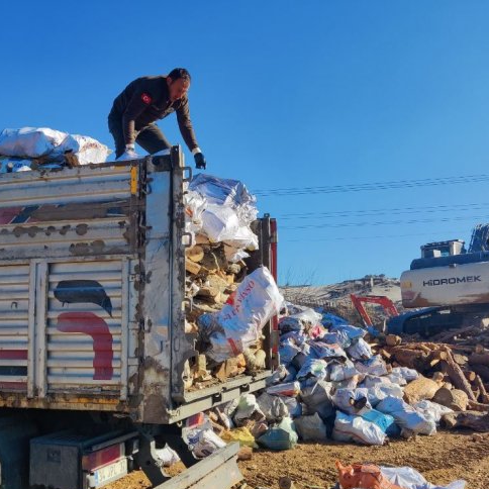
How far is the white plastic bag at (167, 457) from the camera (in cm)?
591.2
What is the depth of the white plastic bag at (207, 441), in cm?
624.6
